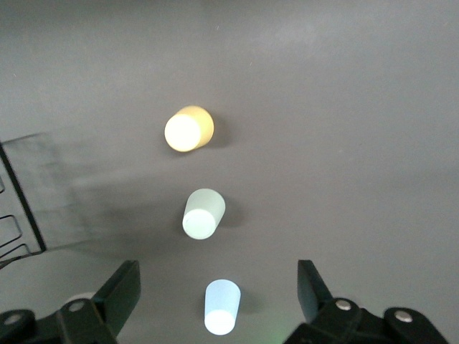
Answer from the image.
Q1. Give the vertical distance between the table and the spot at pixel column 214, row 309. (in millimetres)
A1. 81 millimeters

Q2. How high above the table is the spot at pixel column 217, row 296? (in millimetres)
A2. 45 millimeters

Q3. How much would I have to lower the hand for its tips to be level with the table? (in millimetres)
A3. 371 millimeters

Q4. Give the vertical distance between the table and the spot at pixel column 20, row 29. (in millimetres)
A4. 0 millimeters

